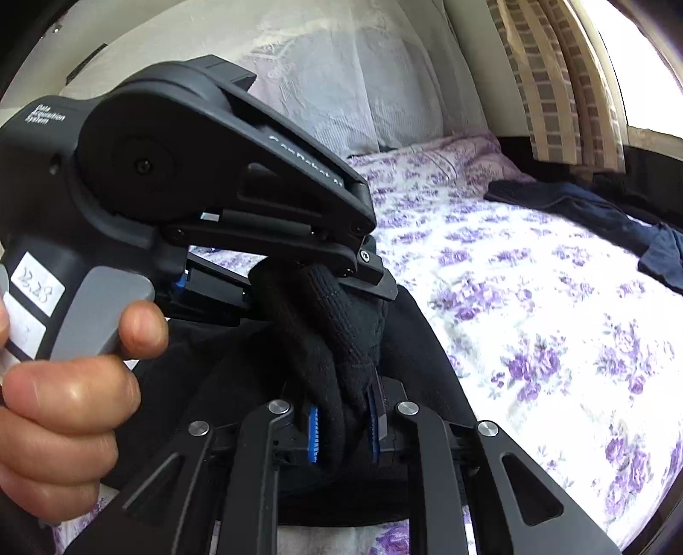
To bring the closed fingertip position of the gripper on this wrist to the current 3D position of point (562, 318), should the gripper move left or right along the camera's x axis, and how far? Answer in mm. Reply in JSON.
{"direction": "right", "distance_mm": 164}

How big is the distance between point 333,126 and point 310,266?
0.834 metres

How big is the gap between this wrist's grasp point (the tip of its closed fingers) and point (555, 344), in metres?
0.142

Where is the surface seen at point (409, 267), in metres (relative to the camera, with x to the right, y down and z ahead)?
(0.074, -0.026, 0.289)

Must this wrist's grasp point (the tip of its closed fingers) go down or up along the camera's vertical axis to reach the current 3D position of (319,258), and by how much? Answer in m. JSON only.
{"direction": "up", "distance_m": 0.048}

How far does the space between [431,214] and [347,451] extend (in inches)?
18.34

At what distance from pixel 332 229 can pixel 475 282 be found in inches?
7.60

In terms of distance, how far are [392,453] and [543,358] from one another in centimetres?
13.3

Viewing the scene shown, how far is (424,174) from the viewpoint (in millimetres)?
688

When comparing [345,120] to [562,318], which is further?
[345,120]

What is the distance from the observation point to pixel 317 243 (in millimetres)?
89

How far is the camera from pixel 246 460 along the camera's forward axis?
0.176 feet

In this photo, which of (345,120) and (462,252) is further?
(345,120)

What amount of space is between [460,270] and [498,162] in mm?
624

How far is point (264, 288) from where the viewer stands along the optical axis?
0.319ft

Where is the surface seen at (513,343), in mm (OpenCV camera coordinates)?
(117, 35, 153)

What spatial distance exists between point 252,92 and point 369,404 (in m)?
1.011

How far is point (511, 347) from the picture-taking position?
15.0 cm

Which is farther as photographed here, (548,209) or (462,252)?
(548,209)

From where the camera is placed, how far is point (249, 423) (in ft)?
0.225

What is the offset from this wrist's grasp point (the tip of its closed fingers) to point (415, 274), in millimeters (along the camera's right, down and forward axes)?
(75, -55, 143)

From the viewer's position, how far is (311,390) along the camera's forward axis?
8.7 cm

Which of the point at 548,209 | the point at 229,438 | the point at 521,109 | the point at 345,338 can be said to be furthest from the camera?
the point at 521,109

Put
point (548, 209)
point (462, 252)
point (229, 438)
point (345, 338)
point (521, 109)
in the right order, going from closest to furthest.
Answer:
1. point (229, 438)
2. point (345, 338)
3. point (462, 252)
4. point (548, 209)
5. point (521, 109)

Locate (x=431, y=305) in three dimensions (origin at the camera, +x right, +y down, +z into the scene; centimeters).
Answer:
(7.6, 1.2, 21.8)

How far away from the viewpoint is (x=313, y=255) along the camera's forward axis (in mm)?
90

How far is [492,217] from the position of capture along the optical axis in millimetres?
388
